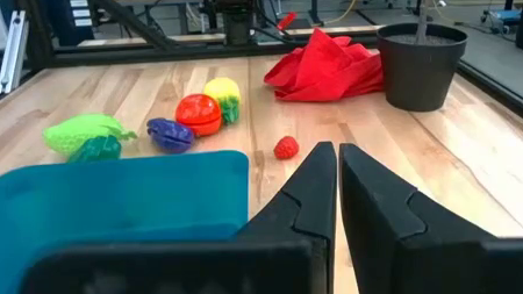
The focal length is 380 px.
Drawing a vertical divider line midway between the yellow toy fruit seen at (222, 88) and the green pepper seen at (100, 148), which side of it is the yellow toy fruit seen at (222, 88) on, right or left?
right

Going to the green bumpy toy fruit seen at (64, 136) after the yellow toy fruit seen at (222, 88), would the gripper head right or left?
left

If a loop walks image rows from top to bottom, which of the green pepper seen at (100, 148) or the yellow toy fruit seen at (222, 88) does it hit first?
the yellow toy fruit

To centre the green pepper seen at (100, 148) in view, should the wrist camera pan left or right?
left

